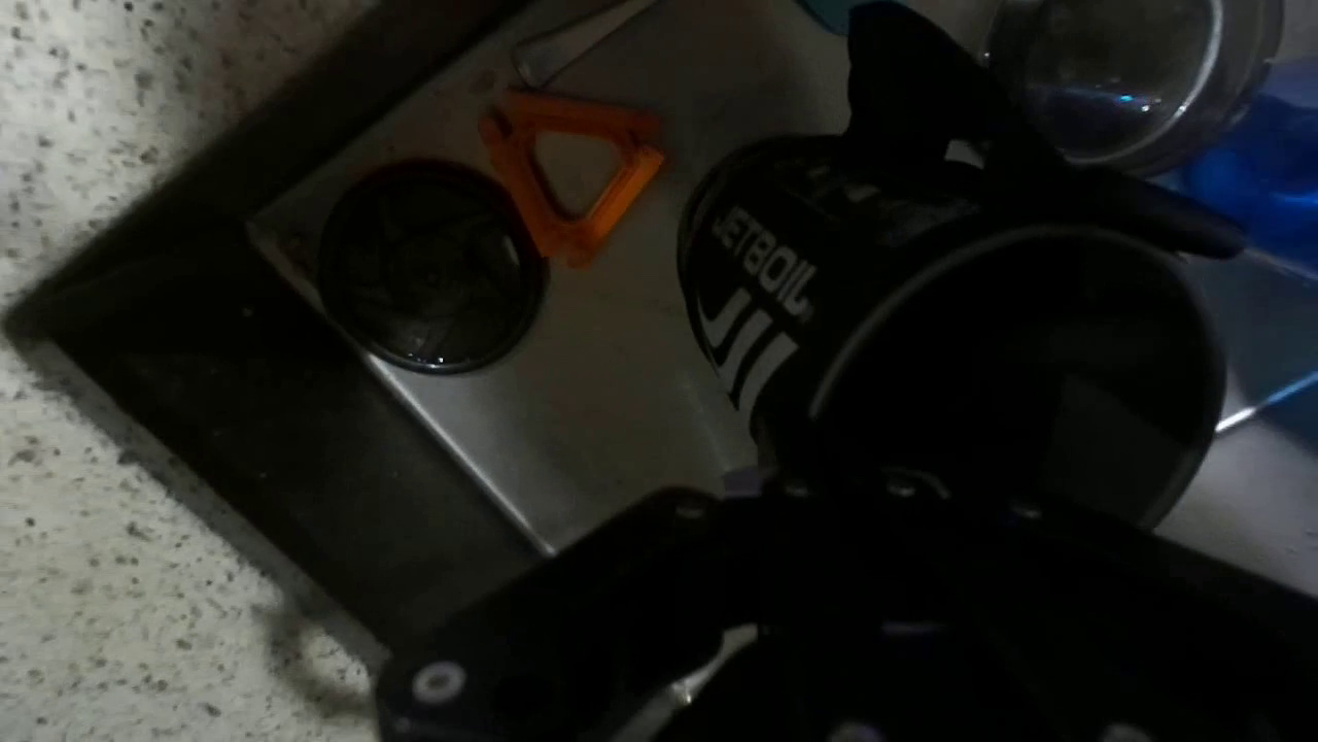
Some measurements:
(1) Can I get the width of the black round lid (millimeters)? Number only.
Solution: 109
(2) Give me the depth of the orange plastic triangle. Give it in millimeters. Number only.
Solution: 359
